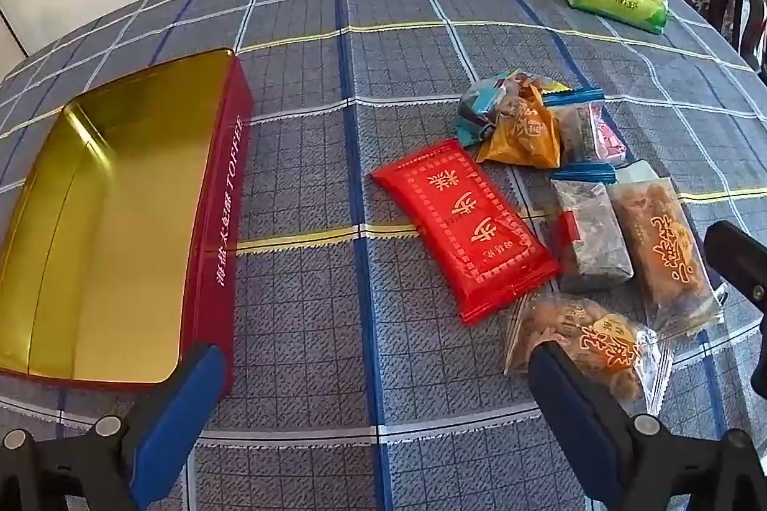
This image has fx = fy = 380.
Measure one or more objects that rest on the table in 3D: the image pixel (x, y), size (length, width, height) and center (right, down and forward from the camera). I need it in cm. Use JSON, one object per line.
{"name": "clear plastic snack bag", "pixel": [589, 243], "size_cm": [6.0, 4.0, 2.6], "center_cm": [11.1, -0.8, 19.3]}
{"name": "orange snack package", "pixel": [526, 132], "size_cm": [8.4, 4.7, 3.4], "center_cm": [9.9, -8.8, 22.9]}
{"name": "blue snack package", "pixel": [476, 117], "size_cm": [2.9, 2.6, 4.0], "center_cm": [6.2, -8.8, 22.7]}

